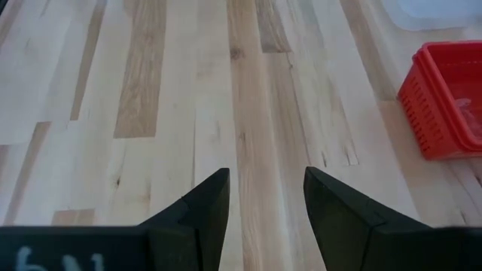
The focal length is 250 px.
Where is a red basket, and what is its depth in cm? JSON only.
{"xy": [440, 90], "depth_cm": 22.3}
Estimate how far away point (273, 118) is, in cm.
28.5
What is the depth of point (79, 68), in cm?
31.1
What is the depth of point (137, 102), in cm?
29.1
